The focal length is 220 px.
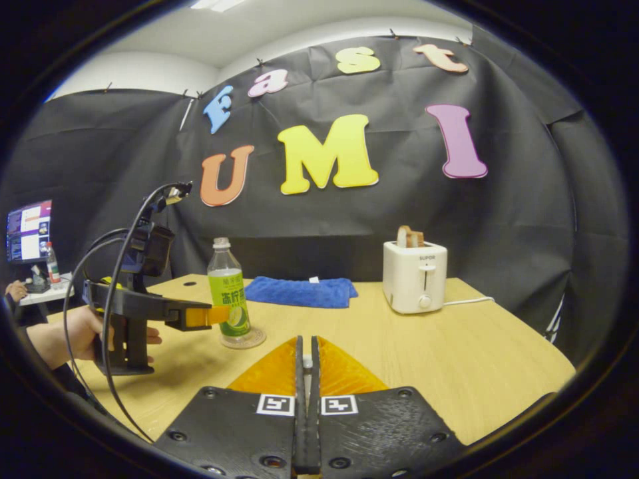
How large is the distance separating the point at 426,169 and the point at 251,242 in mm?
686

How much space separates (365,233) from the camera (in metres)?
0.65

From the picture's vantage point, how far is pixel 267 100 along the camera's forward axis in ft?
2.61

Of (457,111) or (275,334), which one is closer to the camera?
(275,334)

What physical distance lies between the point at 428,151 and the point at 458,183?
0.473ft

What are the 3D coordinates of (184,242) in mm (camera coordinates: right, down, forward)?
(-705, 13, 944)

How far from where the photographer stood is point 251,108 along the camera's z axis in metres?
0.83

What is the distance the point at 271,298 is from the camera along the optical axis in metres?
0.54

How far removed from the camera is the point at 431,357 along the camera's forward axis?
0.786 ft

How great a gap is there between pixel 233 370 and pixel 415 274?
38.6cm

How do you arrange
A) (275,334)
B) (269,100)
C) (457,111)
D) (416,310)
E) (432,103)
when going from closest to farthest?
(275,334)
(416,310)
(457,111)
(432,103)
(269,100)

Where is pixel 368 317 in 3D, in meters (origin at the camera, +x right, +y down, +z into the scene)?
(0.108, 0.192, 0.424)

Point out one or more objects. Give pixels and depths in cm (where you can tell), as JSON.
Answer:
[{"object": "monitor", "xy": [28, 229]}, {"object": "bottle", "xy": [229, 292], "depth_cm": 30.2}]

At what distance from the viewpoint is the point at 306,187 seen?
0.72m

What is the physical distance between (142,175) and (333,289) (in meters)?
1.22

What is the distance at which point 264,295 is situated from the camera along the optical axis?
56.0 centimetres

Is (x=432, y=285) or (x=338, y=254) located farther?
(x=338, y=254)

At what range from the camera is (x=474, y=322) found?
31.0cm
